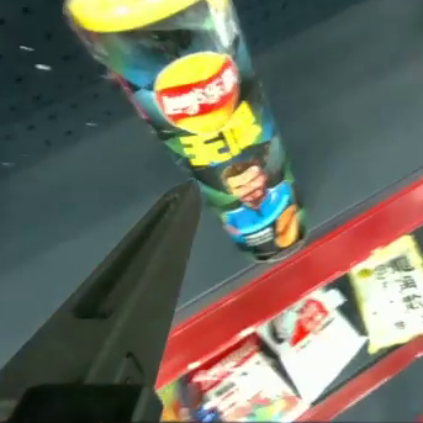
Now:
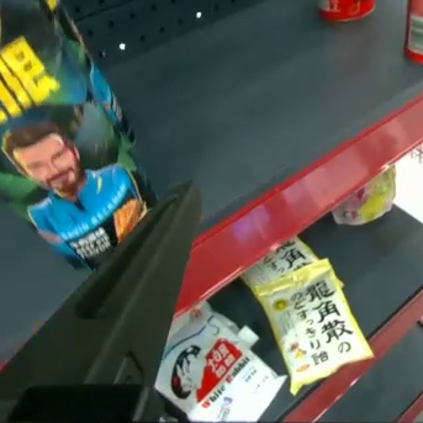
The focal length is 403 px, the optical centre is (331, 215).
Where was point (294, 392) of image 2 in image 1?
[371, 353]
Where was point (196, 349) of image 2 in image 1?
hidden
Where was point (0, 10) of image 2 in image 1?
[239, 86]
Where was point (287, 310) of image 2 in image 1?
[370, 279]
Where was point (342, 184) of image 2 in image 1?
out of view
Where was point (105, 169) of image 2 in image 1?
[278, 186]
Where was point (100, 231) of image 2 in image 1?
[267, 229]
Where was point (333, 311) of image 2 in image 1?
[412, 285]
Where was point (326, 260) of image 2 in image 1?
[411, 237]
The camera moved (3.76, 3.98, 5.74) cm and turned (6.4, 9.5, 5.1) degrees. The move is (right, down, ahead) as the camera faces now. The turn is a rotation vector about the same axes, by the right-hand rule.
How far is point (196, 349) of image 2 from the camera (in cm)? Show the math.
In image 1: hidden, so can't triangulate
Depth by eye ≈ 60.4 cm
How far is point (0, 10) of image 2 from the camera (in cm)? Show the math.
In image 1: (239, 86)
Lens distortion: small
Corrected for the turn = (239, 86) rotated by (-6.4, -9.5, -5.1) degrees = (159, 140)
Shift in x = 159 - 0 = 159 px
Pixels from centre = 159 - 331 = -172 px
Depth = (focal length * move right - pixels from centre * move ahead) / shift = (403 * 3.76 - (-172) * 5.74) / 159 = (1515.28 - (-987.28)) / 159 = 2502.56 / 159 = 15.7 cm
